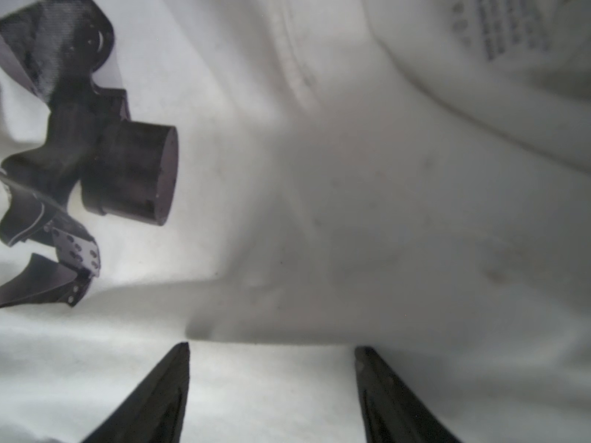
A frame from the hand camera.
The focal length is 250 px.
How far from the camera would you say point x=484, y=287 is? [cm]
approx. 8.7 cm

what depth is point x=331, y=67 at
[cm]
approx. 8.1 cm

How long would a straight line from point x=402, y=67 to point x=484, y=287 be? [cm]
approx. 7.1 cm

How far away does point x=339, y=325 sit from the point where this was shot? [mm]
approx. 98 mm

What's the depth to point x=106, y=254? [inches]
approx. 4.2 in

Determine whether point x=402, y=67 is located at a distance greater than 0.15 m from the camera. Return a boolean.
false

